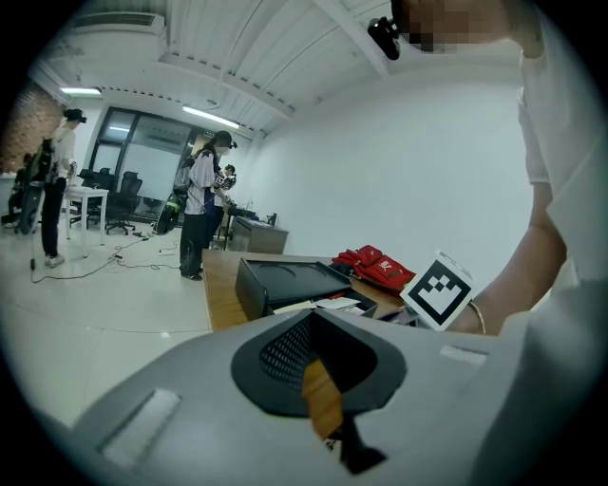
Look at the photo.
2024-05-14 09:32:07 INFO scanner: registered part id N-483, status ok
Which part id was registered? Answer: N-483
Tell me how far it is between the surface at column 247, row 301 and the box seen at column 284, row 281. Report lengths in m. Answer: around 0.08 meters
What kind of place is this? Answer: An office-like indoor room
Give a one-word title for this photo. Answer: Workspace
what is distance of the box seen at column 284, row 281 to the camera
Report lengths in m. Answer: around 0.27 meters
Please estimate how far the surface at column 246, row 188 lies from the surface at column 329, row 140. Report lengths in m. Answer: around 2.25 meters
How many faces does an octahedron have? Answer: Eight faces
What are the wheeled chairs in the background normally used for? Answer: They are used for sitting on, usually at a desk.
